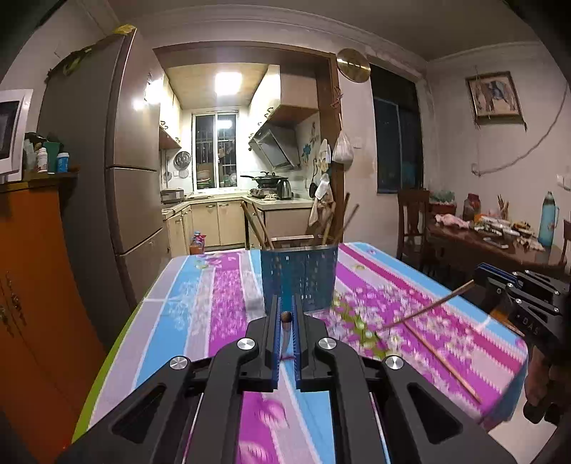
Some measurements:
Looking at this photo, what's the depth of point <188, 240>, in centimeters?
247.3 centimeters, roughly.
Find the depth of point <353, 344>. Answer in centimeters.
33.1 centimeters.
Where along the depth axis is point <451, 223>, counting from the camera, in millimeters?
I'd estimate 1093 millimeters.
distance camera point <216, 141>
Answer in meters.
Around 3.286 meters.
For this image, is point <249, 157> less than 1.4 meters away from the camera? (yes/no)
no
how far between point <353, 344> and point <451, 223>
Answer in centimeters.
About 124.9 centimeters, straight-line.
